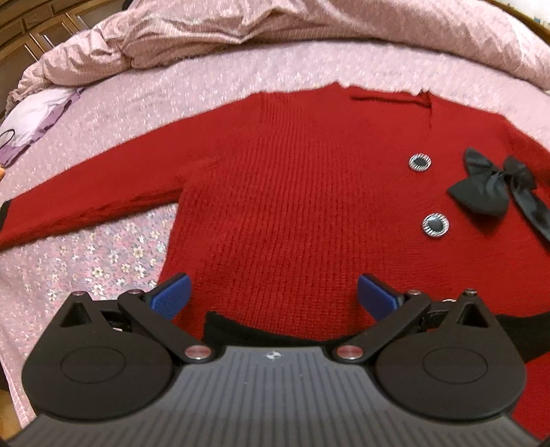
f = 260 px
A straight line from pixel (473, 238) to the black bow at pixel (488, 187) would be 0.07 m long.
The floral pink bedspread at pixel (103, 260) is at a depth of 0.19 m.
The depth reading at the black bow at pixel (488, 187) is 0.19 m.
